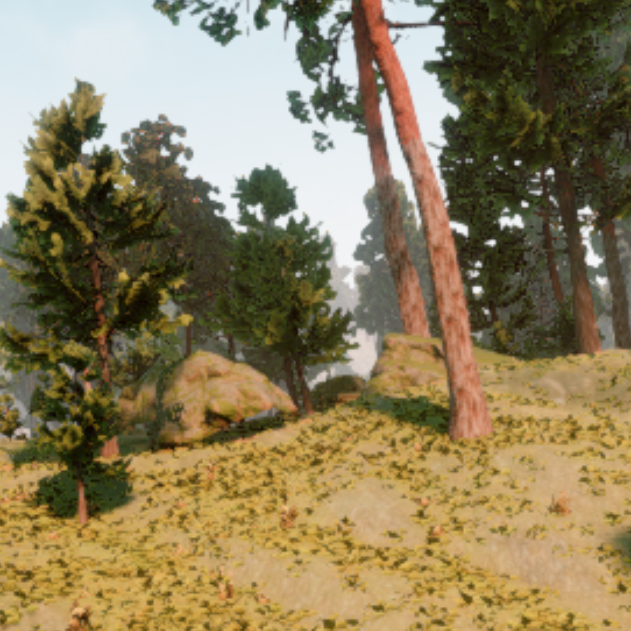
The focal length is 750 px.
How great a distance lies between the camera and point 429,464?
1080 inches

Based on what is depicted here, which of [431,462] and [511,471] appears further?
[431,462]

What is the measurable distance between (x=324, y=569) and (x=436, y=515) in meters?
5.29

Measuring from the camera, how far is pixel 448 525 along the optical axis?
23.2 meters

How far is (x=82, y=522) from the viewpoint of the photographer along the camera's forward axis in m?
24.9

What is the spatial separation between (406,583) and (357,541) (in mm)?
2861

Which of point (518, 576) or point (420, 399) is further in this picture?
point (420, 399)

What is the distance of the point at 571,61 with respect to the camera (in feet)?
191

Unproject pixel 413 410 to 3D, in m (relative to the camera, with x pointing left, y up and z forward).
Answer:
(-4.49, -4.51, 33.98)

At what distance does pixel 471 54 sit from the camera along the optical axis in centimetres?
5415

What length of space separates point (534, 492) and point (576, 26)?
147 ft

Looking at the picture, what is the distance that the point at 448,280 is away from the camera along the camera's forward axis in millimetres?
29712

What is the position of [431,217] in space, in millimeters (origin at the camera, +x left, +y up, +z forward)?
(-4607, 3732, 29900)

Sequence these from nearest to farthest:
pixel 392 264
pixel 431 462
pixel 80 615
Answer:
pixel 80 615, pixel 431 462, pixel 392 264

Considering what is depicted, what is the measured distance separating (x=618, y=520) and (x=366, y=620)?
30.8 feet

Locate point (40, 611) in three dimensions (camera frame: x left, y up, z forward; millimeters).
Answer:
(7003, -7596, 18413)

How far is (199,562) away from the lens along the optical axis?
21.4 meters

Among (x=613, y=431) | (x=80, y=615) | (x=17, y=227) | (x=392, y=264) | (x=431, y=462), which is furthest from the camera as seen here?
(x=392, y=264)

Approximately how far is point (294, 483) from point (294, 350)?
1826 centimetres

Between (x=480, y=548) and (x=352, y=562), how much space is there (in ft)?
13.9

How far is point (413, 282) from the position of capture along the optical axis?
47303 millimetres

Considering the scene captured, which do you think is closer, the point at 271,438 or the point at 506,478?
the point at 506,478

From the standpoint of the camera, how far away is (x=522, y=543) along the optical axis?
855 inches
